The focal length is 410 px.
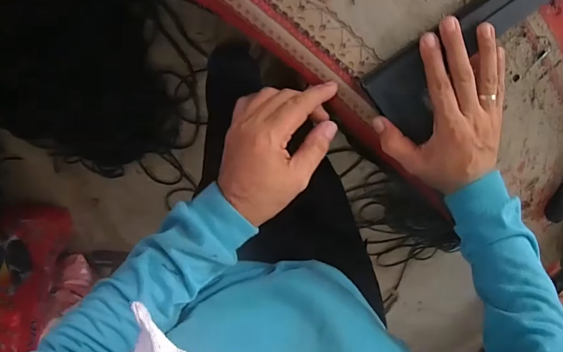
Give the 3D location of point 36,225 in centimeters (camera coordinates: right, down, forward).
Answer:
(-88.9, 17.9, 127.6)

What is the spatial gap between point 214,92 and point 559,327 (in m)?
0.92

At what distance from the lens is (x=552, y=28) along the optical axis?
0.33 meters

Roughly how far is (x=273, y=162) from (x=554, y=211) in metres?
0.41

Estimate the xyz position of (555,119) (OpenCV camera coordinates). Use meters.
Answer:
(0.322, -0.066, 0.396)

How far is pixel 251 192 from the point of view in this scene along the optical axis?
0.35 m

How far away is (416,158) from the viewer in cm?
37.0

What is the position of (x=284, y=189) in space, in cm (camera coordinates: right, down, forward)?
(0.3, 1.2, 35.4)

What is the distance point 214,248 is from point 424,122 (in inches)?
8.74

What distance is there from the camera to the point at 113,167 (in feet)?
4.26

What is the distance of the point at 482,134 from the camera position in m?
0.34

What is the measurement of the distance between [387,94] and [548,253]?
1.409 feet

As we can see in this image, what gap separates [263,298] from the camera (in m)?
0.41

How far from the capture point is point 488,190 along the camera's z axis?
1.172 feet

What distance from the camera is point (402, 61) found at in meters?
0.34

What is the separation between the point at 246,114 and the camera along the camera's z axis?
35.9 centimetres

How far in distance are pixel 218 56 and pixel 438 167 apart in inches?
29.36
